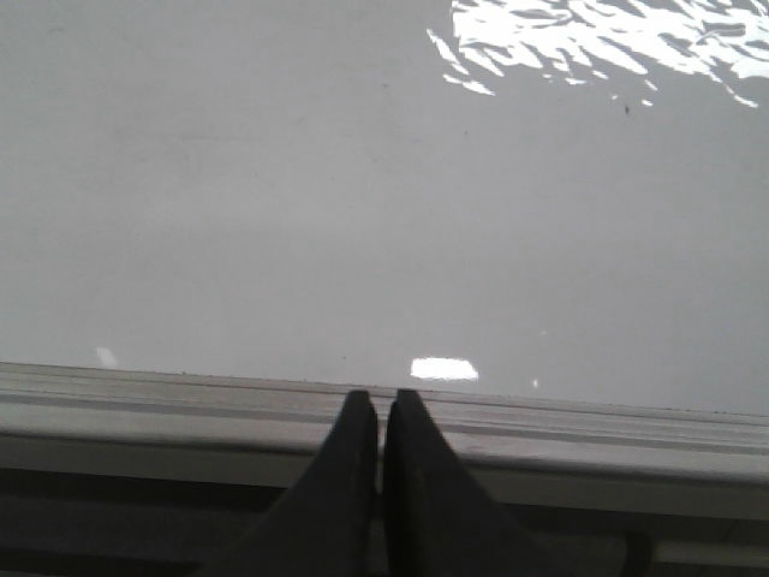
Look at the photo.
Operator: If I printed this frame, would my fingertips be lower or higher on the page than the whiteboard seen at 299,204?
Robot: The fingertips are lower in the frame.
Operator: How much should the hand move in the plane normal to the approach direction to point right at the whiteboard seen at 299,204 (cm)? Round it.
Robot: Shift 3 centimeters left and 2 centimeters up.
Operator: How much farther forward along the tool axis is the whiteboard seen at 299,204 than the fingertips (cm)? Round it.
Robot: About 9 centimeters along the axis.
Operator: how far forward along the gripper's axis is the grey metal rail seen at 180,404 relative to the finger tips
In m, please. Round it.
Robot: Approximately 0.05 meters.
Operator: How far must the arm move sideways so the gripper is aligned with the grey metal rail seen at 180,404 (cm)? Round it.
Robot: 6 centimeters left.
